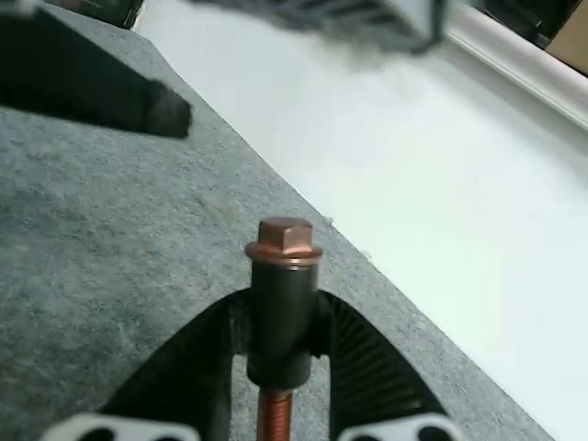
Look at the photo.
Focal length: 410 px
### what's the gap in depth from the surface at <37, 262> to the surface at <574, 134>
I need it in cm.
14.1 cm

### What's the distance to the copper bolt at <286, 237> from the camera position? I need it in cm.
10.9 cm

### What's the camera depth reading for the black sleeve at <280, 322>? I need it in cm.
11.1 cm

### Need depth of the surface at <363, 42> from the camera. I need it in cm.
46.7 cm

### Guess how far the surface at <140, 396> is from the lens. I need it in cm.
7.9 cm

